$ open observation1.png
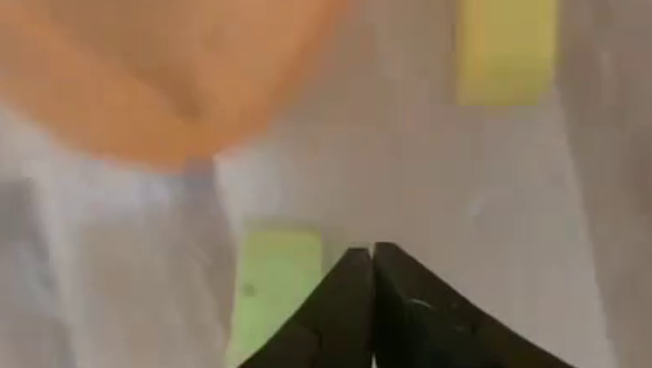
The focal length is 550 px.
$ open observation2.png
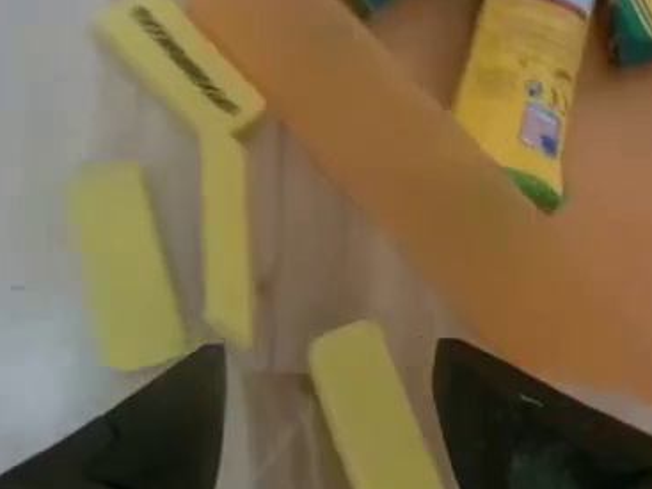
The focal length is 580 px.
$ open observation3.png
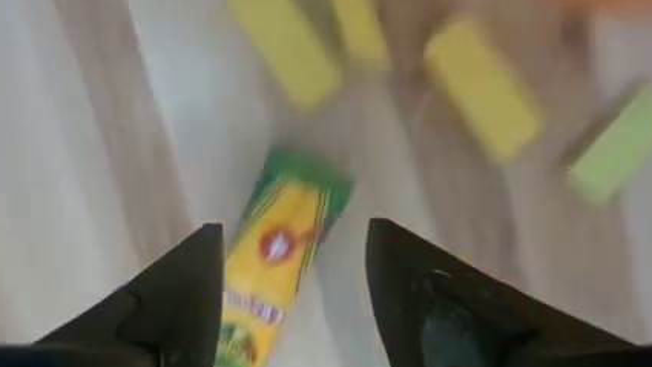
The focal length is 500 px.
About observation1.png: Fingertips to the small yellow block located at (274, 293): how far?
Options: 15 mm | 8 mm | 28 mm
28 mm
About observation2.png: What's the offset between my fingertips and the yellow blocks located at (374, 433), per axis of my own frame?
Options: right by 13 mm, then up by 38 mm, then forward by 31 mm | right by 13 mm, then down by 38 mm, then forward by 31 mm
right by 13 mm, then down by 38 mm, then forward by 31 mm
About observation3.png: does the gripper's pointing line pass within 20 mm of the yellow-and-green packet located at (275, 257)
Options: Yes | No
No
